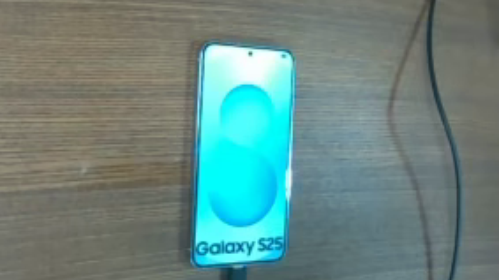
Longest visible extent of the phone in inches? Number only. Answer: 5.7
